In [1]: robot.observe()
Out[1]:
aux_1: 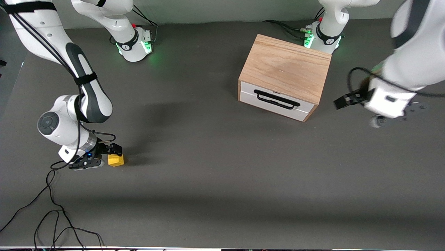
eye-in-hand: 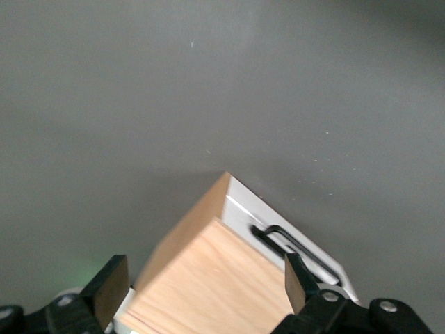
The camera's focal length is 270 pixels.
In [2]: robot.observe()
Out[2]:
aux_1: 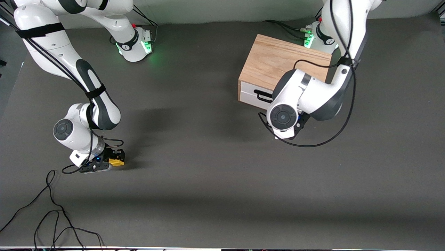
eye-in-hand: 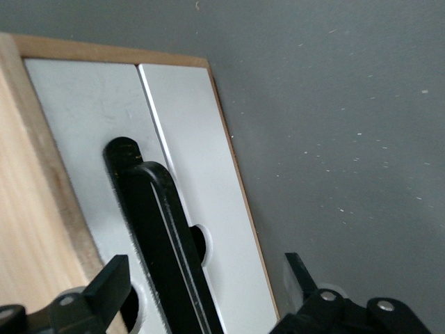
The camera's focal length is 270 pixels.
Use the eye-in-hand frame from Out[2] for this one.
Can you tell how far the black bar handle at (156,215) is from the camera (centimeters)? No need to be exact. 18
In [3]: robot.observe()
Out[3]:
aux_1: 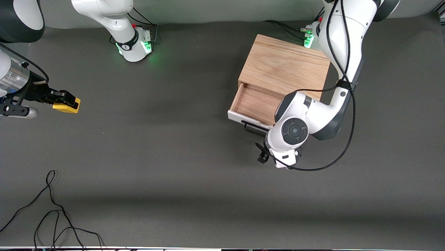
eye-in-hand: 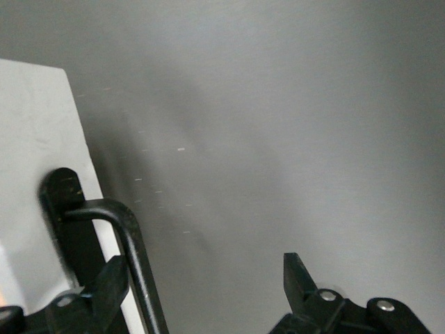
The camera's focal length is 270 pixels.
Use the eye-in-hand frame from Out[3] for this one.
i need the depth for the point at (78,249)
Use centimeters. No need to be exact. 14
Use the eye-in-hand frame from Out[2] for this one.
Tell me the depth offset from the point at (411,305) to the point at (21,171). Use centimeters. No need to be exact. -12
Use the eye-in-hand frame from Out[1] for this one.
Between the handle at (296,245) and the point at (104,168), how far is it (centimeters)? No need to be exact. 42
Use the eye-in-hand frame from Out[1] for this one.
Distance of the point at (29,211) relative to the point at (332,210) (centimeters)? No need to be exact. 68
